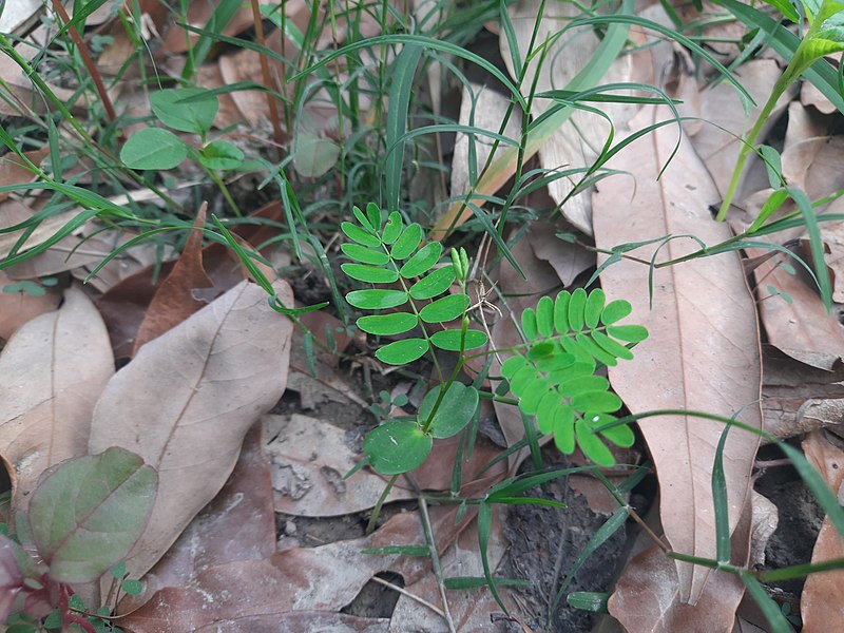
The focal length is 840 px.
A straight line from the large dry leaf at pixel (682,334) to the green seedling at pixel (526,370) would be 8.1 centimeters long.
For the large dry leaf at pixel (682,334) versus the green seedling at pixel (526,370), the deeper object is the large dry leaf.
The straight-line distance between pixel (79,294) and pixel (630,211) is 20.6 centimeters.
From the viewpoint of this photo, the fern-like leaflet at pixel (573,368) is 21.4 centimeters away.
The camera is separated from the heart-shaped green leaf at pixel (91,513) by 23.1 centimeters.
